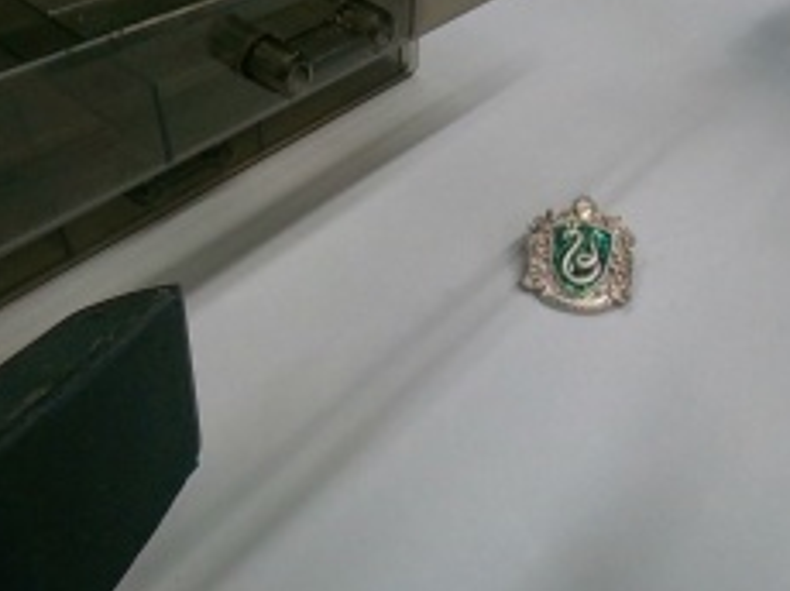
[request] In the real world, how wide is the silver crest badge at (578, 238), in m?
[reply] Just about 0.033 m.
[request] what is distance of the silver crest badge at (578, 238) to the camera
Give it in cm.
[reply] Looks like 23.2 cm.
